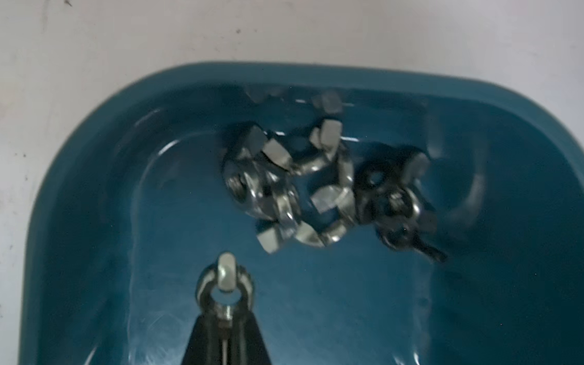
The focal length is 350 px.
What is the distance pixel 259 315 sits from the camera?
168mm

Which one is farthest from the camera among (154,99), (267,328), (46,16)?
(267,328)

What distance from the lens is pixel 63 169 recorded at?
8.4 centimetres

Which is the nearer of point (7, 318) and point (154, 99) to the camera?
point (154, 99)

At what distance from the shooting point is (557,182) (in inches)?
5.01

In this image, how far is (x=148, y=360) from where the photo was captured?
0.514 ft

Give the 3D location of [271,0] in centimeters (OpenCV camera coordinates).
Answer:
(-1.0, -7.8, 15.1)

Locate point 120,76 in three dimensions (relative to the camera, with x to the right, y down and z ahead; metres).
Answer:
(-0.075, -0.044, 0.138)

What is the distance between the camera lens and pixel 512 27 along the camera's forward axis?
0.183 m

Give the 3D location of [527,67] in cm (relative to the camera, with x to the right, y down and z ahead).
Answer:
(11.1, -5.3, 18.8)

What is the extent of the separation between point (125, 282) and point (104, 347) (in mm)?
24

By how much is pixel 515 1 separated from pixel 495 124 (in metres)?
0.099

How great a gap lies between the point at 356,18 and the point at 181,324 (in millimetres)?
154

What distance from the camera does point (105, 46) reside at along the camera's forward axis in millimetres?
135

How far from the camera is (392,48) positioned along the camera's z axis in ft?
0.555

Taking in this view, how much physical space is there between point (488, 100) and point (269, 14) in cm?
9.2

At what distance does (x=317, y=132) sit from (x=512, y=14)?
4.40 inches

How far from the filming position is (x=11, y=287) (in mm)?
139

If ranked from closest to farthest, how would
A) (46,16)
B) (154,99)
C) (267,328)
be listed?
(154,99) → (46,16) → (267,328)

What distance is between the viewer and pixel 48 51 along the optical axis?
5.08 inches

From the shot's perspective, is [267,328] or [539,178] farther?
[267,328]

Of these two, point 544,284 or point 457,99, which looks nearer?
point 457,99

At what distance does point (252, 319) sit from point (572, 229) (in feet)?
0.343
